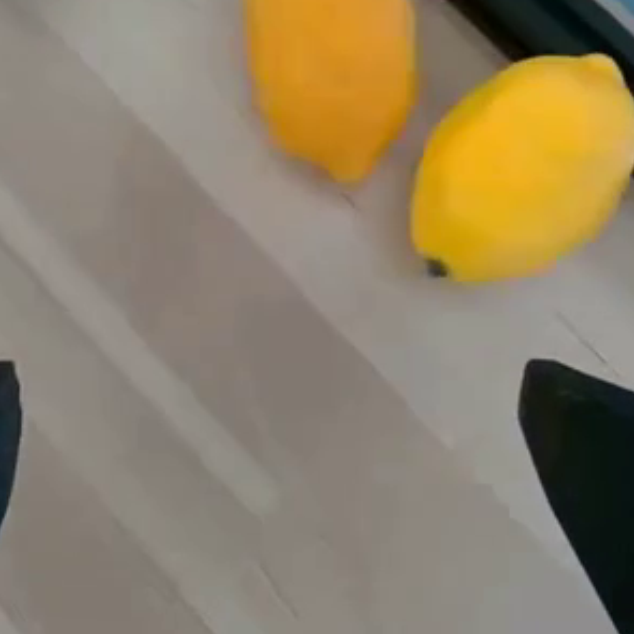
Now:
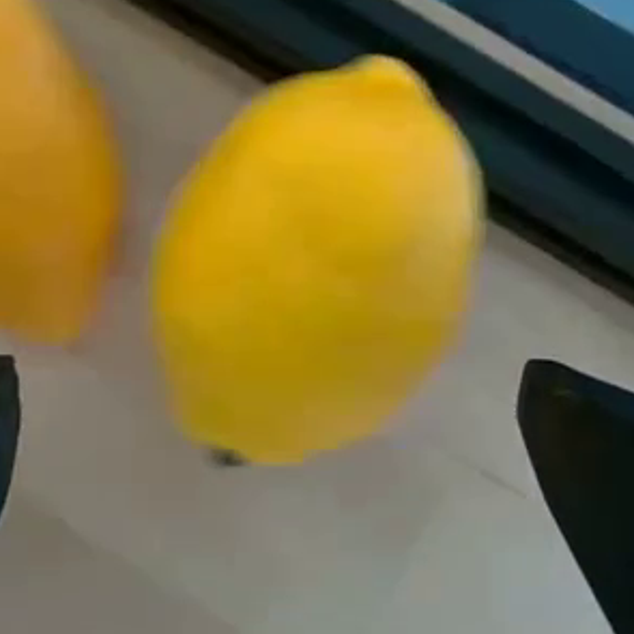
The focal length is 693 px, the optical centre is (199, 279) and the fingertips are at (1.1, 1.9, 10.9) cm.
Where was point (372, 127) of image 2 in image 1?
[583, 96]
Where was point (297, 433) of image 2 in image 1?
[485, 264]
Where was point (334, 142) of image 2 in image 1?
[556, 99]
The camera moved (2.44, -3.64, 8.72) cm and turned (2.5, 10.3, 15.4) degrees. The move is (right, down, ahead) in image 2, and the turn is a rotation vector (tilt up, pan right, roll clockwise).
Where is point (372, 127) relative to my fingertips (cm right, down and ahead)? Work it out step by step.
In image 1: (583, 96)
Lens distortion: small
Corrected for the turn = (583, 96) rotated by (-2.5, -10.3, -15.4) degrees = (380, 68)
Shift in y = 68 - 127 = -59 px
Pixels from centre = 68 - 279 = -211 px
Depth = (focal length * move down - pixels from centre * move ahead) / shift = (693 * (-3.64) - (-211) * 8.72) / (-59) = (-2522.52 - (-1839.92)) / (-59) = -682.6 / (-59) = 11.6 cm
Right of the camera = (x - centre x) * depth / focal length = (372 - 199) * 11.6 / 693 = 2.9 cm
Down from the camera = (y - centre y) * depth / focal length = (127 - 279) * 11.6 / 693 = -2.5 cm
Offset = (right, down, depth) - fingertips = (2.9, -2.5, 11.6) - (1.1, 1.9, 10.9) = (1.8, -4.4, 0.7) cm
If I closed now, would that point be between the fingertips? no
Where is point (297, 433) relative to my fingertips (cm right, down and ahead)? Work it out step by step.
In image 1: (485, 264)
Lens distortion: small
Corrected for the turn = (485, 264) rotated by (-2.5, -10.3, -15.4) degrees = (340, 239)
Shift in y = 239 - 433 = -194 px
Pixels from centre = 239 - 279 = -40 px
Depth = (focal length * move down - pixels from centre * move ahead) / shift = (693 * (-3.64) - (-40) * 8.72) / (-194) = (-2522.52 - (-348.8)) / (-194) = -2173.72 / (-194) = 11.2 cm
Right of the camera = (x - centre x) * depth / focal length = (297 - 199) * 11.2 / 693 = 1.6 cm
Down from the camera = (y - centre y) * depth / focal length = (433 - 279) * 11.2 / 693 = 2.5 cm
Offset = (right, down, depth) - fingertips = (1.6, 2.5, 11.2) - (1.1, 1.9, 10.9) = (0.5, 0.6, 0.3) cm
If I closed now, would that point be between the fingertips? yes
